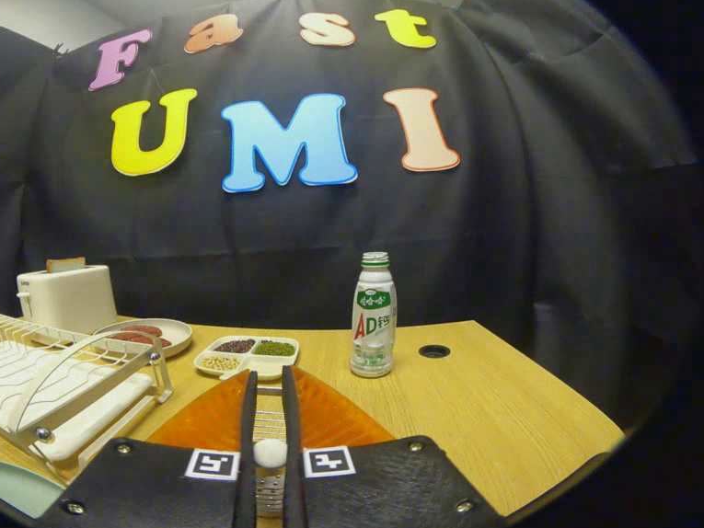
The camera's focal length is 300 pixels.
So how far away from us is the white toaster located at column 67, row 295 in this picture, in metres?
0.37
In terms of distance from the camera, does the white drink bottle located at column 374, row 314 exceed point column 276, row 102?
No
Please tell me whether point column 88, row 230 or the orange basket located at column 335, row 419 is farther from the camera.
point column 88, row 230
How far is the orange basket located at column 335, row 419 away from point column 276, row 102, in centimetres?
79
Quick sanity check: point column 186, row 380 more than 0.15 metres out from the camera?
Yes
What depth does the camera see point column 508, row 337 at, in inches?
29
